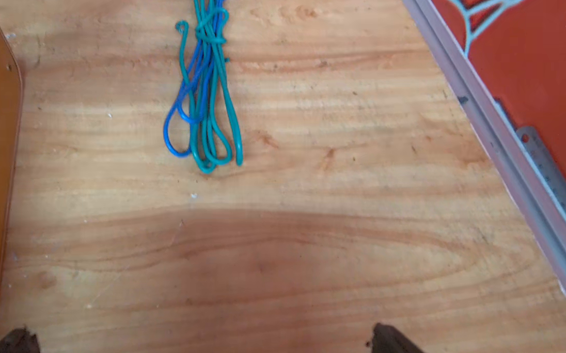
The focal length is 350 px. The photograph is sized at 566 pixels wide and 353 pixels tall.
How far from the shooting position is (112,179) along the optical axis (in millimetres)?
182

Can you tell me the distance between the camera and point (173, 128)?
0.21 m

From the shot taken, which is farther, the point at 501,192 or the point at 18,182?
the point at 501,192

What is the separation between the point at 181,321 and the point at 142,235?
0.04 meters

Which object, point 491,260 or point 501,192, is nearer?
point 491,260

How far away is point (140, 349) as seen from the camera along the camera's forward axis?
0.15 metres

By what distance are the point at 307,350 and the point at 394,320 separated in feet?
0.16

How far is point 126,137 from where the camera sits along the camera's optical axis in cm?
19.6

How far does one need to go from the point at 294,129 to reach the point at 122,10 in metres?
0.16

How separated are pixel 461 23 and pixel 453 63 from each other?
0.200 ft

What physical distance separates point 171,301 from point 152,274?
0.62 inches

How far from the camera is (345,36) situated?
0.29m

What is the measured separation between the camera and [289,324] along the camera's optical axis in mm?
178

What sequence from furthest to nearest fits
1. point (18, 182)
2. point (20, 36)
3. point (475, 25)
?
point (475, 25) > point (20, 36) > point (18, 182)

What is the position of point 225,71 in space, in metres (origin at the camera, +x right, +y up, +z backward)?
(-0.042, 0.070, -0.242)

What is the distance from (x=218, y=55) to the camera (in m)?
0.23

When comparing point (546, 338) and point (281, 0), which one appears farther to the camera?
point (281, 0)

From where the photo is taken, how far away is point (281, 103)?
0.24 m

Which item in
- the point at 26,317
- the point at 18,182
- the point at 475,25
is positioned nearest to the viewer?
the point at 26,317

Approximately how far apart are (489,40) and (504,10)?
0.03m

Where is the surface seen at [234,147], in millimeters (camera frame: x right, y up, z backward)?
(-31, 17, -214)

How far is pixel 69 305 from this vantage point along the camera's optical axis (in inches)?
5.88

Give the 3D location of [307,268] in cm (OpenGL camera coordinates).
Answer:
(1.0, -4.4, -19.3)
